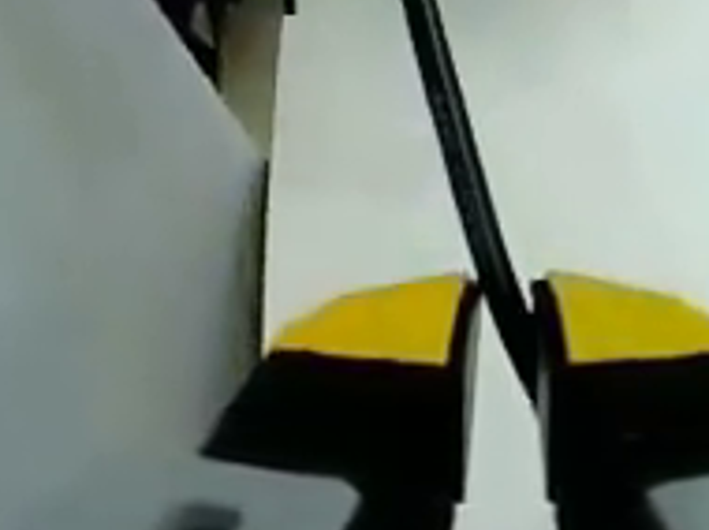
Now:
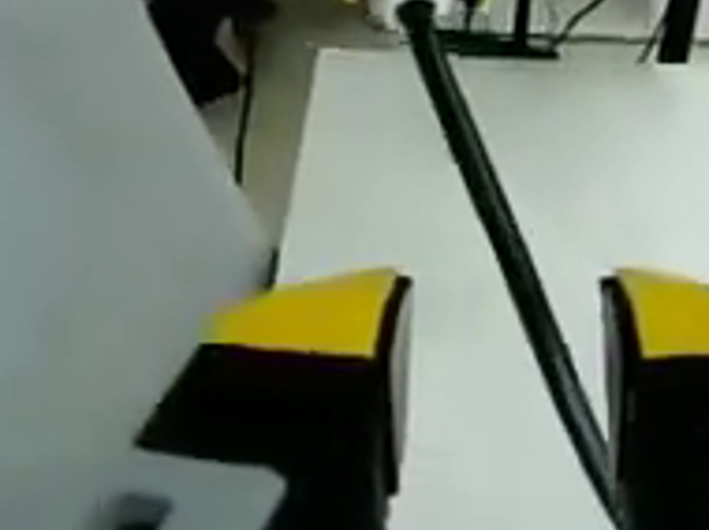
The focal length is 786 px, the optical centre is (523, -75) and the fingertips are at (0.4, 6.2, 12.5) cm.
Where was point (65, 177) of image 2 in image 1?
[61, 98]
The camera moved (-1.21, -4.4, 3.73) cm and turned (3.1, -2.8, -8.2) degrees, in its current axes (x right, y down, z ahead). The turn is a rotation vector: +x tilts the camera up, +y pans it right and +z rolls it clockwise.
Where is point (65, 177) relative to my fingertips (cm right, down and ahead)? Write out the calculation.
Match in image 1: (61, 98)
Lens distortion: too large to triangulate
Depth by eye: about 29.0 cm
Right of the camera: about -20.1 cm
Down from the camera: about 11.1 cm
Offset = (right, down, depth) - fingertips = (-20.1, 11.1, 29.0) - (0.4, 6.2, 12.5) = (-20.5, 4.9, 16.5) cm
Between the fingers? no
